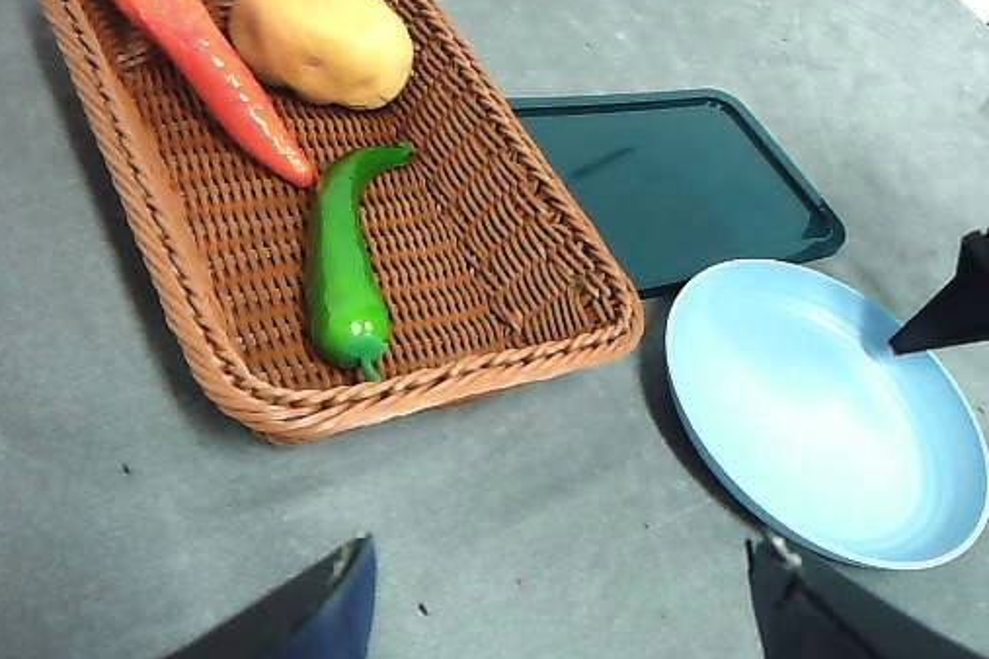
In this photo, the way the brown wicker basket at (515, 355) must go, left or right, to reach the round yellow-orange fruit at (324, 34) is left.
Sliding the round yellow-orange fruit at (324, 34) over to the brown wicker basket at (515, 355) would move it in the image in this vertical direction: down.
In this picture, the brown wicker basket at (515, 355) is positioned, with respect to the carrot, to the right.
